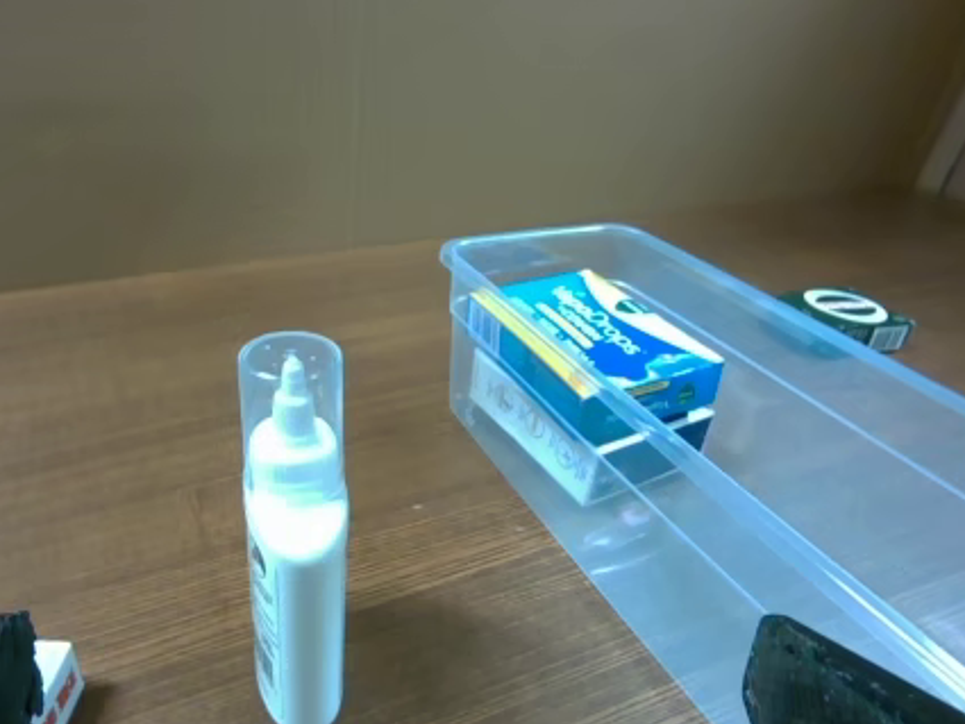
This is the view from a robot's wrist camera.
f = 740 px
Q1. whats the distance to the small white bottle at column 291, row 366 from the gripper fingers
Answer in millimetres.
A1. 118

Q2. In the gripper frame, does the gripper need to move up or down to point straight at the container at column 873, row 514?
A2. down

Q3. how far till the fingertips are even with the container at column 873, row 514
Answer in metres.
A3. 0.202

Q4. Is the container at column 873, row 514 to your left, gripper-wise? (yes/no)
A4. no

